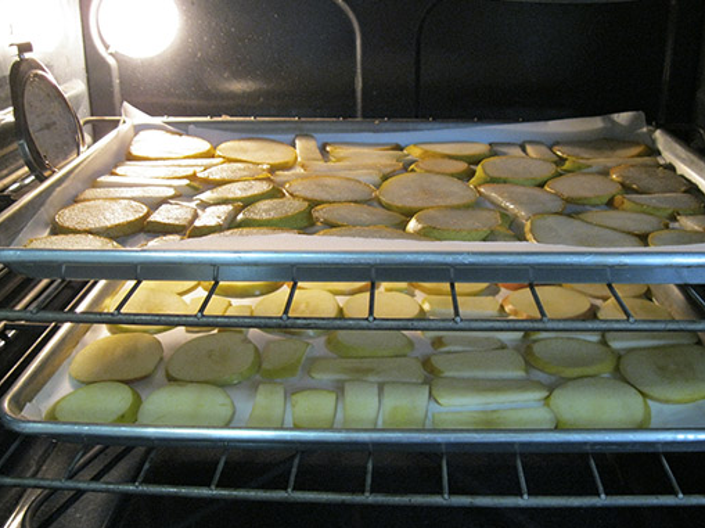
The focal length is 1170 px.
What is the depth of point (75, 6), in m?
0.926
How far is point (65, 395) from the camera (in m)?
0.716
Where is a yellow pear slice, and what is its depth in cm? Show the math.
Position in the image: (496, 419)
Edge pixels: (432, 420), (554, 417)
Span in the image = sqrt((554 - 432)^2 + (420 - 417)^2) = 122 px
Real span: about 7.3 cm
Distance = focal length * real span / span in the image = 1170 * 7.3 / 122 = 70.0 cm
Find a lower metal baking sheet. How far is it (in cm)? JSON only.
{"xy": [664, 433], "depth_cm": 66.6}
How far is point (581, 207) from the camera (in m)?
0.836
